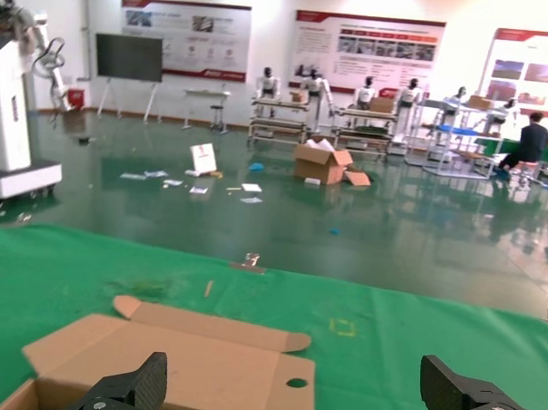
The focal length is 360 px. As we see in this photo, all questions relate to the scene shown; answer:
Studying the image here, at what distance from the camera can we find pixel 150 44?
256.01 inches

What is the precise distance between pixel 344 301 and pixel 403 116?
6.66m

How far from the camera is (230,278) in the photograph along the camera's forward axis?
67.5cm

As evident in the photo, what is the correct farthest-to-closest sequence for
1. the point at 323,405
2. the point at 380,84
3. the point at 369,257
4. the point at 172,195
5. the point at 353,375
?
the point at 380,84 → the point at 172,195 → the point at 369,257 → the point at 353,375 → the point at 323,405

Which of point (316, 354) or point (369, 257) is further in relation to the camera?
point (369, 257)

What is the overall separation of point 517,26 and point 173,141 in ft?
20.07

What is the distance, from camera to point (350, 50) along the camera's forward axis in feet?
21.54

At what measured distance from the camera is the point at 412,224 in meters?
3.64

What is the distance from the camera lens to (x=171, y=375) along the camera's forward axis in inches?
15.56

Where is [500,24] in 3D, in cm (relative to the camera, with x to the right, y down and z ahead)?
(386.5, -308.3, 608.0)

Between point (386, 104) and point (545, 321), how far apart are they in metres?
6.49

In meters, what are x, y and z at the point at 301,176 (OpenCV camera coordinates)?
(0.336, -0.353, 4.436)

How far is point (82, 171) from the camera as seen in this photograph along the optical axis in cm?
385.1

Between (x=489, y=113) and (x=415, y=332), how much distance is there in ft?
21.62

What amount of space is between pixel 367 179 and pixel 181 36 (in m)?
4.60

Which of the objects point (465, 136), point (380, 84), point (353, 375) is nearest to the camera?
point (353, 375)

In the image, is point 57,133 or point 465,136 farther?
point 465,136

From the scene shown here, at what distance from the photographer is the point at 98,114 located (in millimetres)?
7461

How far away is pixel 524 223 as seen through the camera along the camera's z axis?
4.09 meters

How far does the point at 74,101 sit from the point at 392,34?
20.160 ft

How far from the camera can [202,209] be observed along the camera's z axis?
10.703ft

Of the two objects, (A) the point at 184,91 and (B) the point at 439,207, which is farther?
(A) the point at 184,91

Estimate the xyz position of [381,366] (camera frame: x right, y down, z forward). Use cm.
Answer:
(15.0, 22.8, 49.3)
